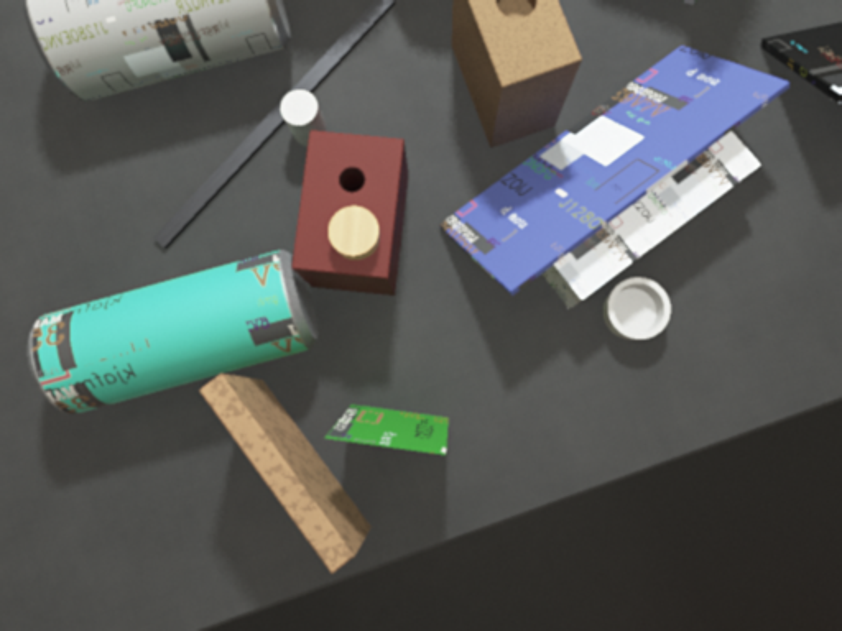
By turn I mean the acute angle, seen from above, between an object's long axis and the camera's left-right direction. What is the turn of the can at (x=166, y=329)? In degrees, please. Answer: 15°
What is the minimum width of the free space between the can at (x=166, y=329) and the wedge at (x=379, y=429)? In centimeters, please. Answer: 3.7 cm
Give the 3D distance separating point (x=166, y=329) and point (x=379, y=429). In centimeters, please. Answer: 11.2 cm
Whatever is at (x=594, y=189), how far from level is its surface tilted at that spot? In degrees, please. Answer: 40°
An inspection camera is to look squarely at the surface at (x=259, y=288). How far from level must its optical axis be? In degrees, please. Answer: 79°
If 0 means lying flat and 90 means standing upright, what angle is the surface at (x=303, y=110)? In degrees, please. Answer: 1°
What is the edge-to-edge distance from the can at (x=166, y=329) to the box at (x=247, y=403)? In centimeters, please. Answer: 0.6 cm
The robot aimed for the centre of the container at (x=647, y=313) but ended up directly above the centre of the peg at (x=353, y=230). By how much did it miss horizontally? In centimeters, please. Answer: 14.8 cm
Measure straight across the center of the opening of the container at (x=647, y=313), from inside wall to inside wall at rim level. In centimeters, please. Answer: 2.7 cm
